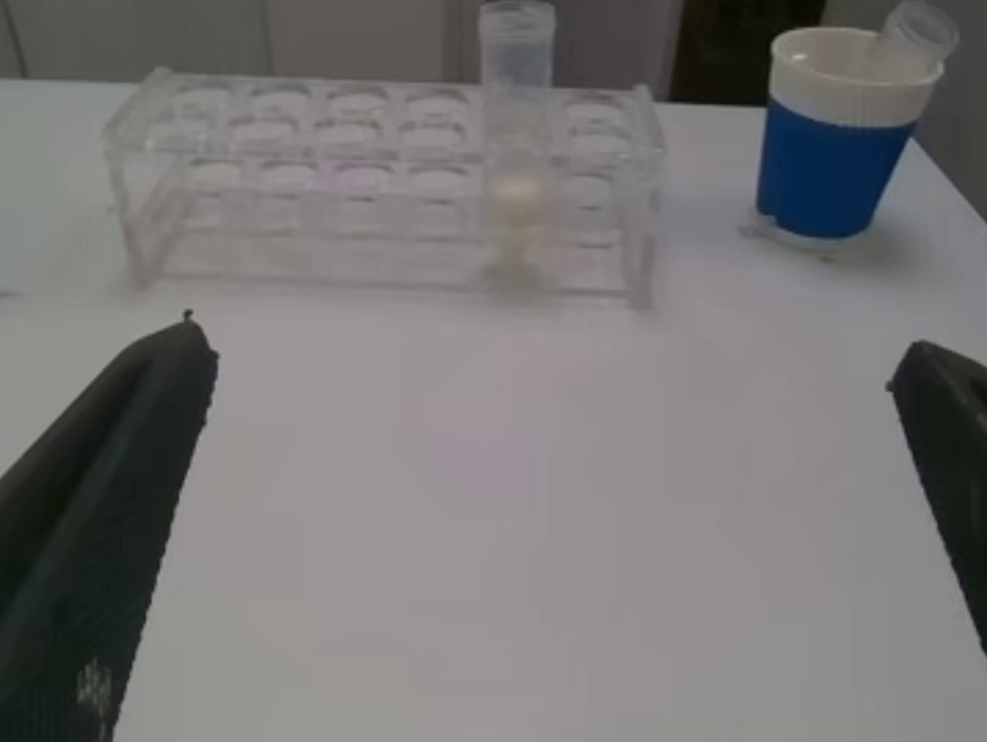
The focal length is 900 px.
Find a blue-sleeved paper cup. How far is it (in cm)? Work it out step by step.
Pixel: (845, 103)
Edges: (780, 233), (869, 31)
Apparent span = sqrt((869 - 780)**2 + (233 - 31)**2) = 221 px
Actual span ~ 10.6 cm
Depth = focal length * actual span / apparent span = 900 * 10.6 / 221 = 43.2 cm
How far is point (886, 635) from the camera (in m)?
0.278
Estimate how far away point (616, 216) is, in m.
0.404
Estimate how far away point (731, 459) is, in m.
0.338
